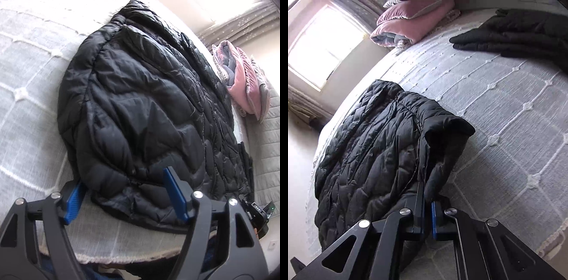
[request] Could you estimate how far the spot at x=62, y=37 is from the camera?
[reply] 120 mm
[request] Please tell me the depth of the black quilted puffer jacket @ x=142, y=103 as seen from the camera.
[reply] 126 mm
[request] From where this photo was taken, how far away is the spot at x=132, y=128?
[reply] 114 mm
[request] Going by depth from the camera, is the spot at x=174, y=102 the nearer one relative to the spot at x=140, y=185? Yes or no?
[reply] no
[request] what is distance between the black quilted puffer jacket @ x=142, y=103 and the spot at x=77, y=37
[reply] 149 mm
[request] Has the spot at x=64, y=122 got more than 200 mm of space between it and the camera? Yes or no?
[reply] no
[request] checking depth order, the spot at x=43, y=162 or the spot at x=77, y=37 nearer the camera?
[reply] the spot at x=43, y=162
